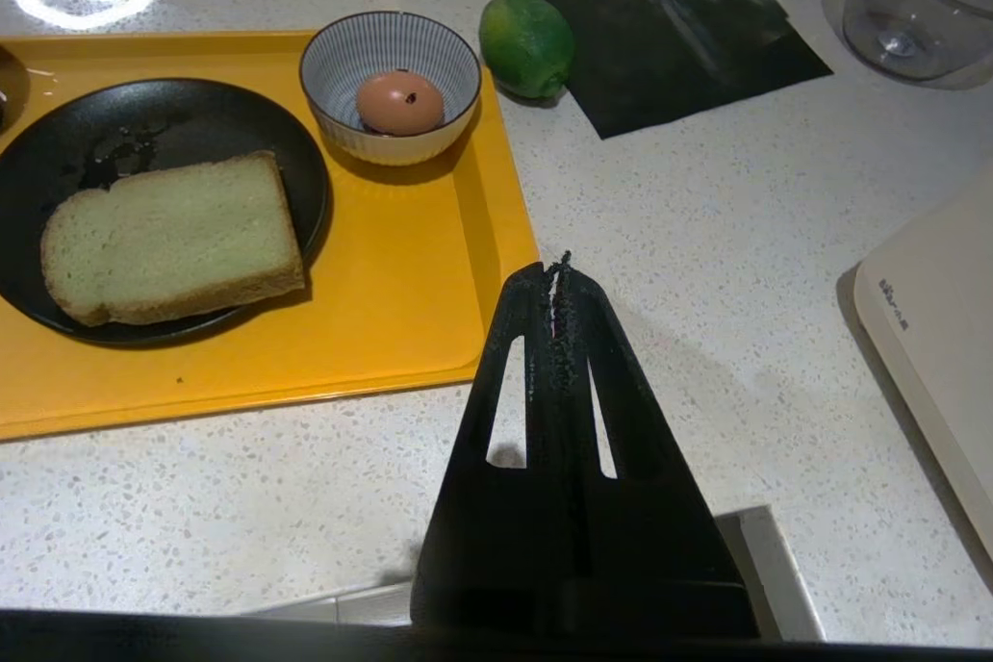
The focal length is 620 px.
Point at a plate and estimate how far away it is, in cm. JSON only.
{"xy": [151, 124], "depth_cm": 41.8}
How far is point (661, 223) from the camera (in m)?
0.444
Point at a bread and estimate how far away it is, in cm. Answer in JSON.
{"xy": [167, 246], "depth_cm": 34.9}
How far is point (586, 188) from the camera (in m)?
0.451
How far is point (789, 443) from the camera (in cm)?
37.4
